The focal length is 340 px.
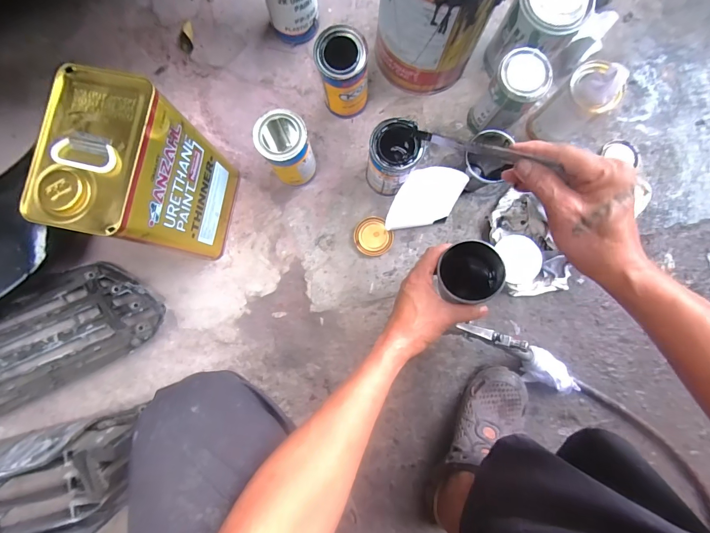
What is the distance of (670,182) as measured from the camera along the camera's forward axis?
1.945 feet

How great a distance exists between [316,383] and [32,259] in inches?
18.74

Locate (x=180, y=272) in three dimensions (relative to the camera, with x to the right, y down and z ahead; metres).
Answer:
(-0.295, 0.011, 0.578)

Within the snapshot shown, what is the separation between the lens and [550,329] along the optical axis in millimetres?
585

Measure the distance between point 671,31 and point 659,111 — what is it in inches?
5.91

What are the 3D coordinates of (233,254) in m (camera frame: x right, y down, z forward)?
(-0.208, -0.021, 0.583)

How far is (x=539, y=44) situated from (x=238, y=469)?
0.656 m

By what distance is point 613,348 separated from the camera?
0.582 m

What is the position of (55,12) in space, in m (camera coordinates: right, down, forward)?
(-0.524, -0.443, 0.600)

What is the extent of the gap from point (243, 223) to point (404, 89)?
0.361 meters

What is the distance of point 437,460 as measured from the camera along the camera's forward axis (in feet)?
1.872

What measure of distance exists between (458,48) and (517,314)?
0.422m

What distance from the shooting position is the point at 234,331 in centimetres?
57.5

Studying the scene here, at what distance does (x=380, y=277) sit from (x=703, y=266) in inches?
21.93

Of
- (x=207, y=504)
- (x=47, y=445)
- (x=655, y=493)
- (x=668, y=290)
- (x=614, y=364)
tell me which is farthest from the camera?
(x=614, y=364)

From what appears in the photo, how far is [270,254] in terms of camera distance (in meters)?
0.584

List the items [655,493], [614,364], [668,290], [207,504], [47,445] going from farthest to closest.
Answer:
[614,364], [47,445], [655,493], [207,504], [668,290]

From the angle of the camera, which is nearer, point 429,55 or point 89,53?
point 429,55

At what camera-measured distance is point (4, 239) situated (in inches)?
19.93

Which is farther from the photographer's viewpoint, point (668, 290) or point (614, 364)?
point (614, 364)

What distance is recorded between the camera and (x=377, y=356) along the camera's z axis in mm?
383

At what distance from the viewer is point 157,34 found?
0.603m

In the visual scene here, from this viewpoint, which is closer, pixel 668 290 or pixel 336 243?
pixel 668 290
